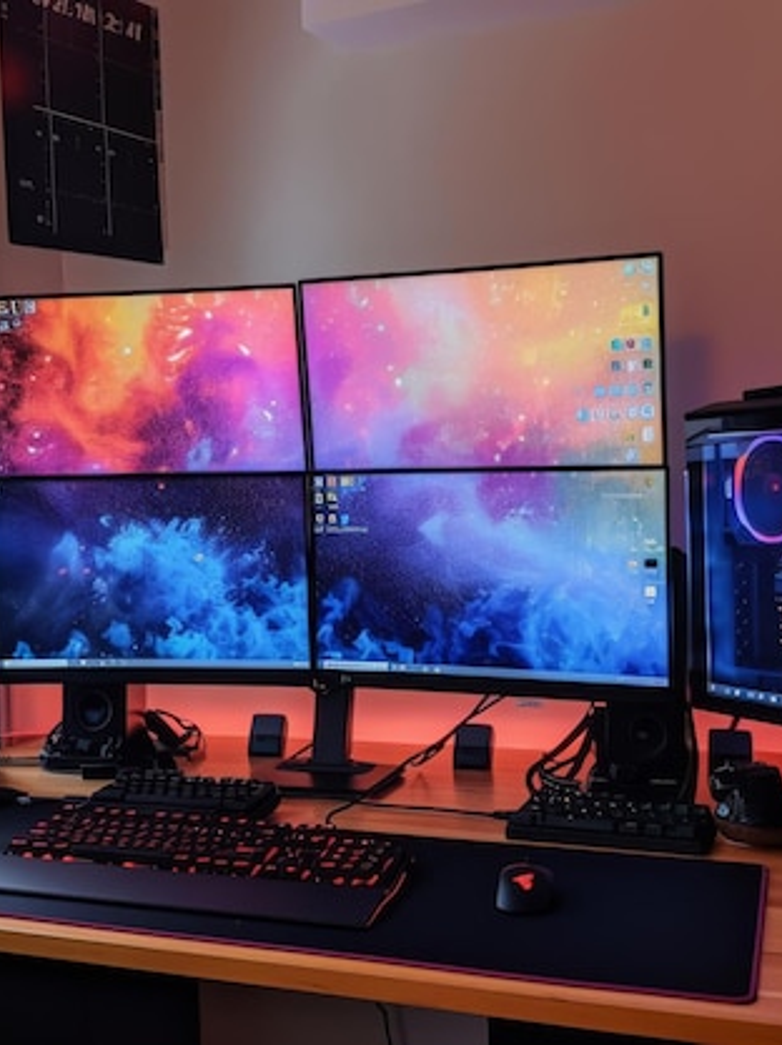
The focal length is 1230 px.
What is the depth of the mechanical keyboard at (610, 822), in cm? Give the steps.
Edges: (508, 816), (716, 833)
Physical span ≈ 25.9 cm
Span in the image = sqrt((716 - 508)^2 + (833 - 816)^2) = 209 px
Distance from the camera = focal length * physical span / span in the image = 1230 * 25.9 / 209 = 152.4 cm
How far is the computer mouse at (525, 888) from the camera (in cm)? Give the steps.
Edges: (495, 891), (557, 891)
Physical span ≈ 6.6 cm
Span in the image = 557 - 495 = 62 px
Distance from the camera = focal length * physical span / span in the image = 1230 * 6.6 / 62 = 130.9 cm
